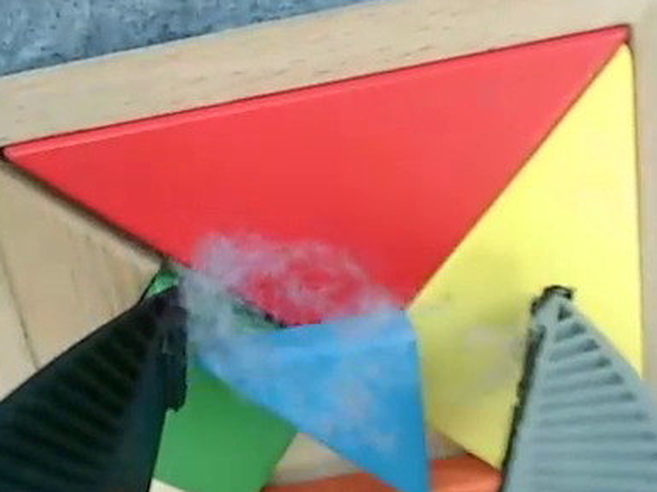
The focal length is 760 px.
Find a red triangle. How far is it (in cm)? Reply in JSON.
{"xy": [374, 167], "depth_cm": 11.8}
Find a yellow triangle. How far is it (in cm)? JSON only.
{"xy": [562, 226], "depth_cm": 12.2}
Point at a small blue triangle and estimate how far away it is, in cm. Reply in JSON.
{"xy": [340, 379], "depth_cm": 11.9}
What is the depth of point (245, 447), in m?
0.134
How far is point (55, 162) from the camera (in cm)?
11.8
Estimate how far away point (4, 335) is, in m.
0.128
